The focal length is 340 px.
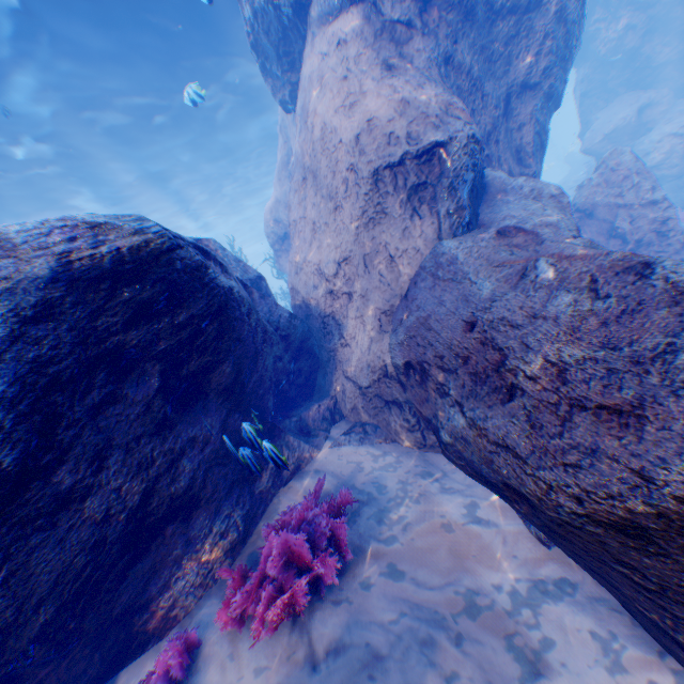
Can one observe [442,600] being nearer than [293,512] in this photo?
Yes

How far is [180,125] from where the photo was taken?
15.6 metres

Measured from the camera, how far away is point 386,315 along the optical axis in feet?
17.8

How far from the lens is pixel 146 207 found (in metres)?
22.5

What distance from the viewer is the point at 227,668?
297 cm

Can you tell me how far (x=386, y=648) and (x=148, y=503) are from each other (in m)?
2.53

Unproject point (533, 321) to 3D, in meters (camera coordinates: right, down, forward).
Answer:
(1.73, -0.19, 3.09)

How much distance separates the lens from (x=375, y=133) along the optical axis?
5664 mm

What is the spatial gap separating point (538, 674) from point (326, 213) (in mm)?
6392

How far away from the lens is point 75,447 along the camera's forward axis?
115 inches

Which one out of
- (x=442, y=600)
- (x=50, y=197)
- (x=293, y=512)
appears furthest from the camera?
(x=50, y=197)

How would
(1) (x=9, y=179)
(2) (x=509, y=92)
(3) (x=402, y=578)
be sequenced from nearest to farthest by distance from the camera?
1. (3) (x=402, y=578)
2. (2) (x=509, y=92)
3. (1) (x=9, y=179)

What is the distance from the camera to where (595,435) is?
2404 millimetres

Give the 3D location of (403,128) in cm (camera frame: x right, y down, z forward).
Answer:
(99, -343, 550)

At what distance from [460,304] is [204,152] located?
20.1 m

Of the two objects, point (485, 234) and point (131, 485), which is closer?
point (131, 485)

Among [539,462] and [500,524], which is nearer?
[539,462]

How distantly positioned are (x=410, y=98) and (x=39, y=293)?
5842 mm

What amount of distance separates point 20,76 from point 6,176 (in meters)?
5.65

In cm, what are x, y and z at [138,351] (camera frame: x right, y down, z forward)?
(-201, 9, 338)

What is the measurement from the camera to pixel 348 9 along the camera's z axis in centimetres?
662

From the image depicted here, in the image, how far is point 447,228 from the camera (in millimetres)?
5379

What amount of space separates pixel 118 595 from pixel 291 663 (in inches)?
71.3
